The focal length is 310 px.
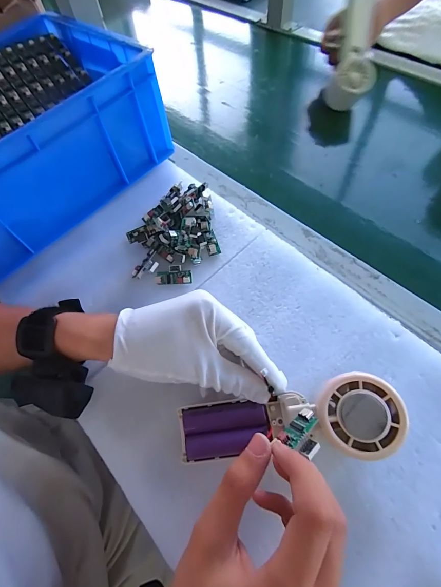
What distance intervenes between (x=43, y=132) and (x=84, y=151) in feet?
0.180

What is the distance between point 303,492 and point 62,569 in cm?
26.4

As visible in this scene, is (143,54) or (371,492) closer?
(371,492)

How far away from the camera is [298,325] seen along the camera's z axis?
11.92 inches

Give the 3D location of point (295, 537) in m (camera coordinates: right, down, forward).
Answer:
(0.037, 0.119, 0.154)

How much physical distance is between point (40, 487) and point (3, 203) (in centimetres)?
27.3

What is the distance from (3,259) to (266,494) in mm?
353

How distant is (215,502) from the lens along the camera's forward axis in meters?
0.183

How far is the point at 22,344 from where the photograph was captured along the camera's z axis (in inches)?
9.64

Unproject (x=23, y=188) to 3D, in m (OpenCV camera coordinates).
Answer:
(-0.205, -0.110, 0.312)

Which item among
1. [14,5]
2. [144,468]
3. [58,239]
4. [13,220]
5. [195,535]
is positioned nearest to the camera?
[195,535]

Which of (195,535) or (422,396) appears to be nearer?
(195,535)

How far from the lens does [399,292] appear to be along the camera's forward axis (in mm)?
353

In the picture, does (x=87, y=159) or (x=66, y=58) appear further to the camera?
(x=66, y=58)

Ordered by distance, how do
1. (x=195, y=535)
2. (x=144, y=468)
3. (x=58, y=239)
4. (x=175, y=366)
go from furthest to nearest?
1. (x=58, y=239)
2. (x=144, y=468)
3. (x=175, y=366)
4. (x=195, y=535)

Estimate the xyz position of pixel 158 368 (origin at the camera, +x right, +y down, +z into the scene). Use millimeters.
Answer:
(-46, 56, 228)

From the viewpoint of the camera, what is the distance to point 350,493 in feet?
0.787

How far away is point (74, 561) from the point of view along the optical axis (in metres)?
0.289

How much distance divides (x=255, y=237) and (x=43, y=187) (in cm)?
24.0

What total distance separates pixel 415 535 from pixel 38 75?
2.087 ft

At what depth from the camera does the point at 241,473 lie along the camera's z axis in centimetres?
18.5

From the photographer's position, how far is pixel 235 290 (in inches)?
12.79

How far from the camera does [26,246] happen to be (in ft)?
1.147
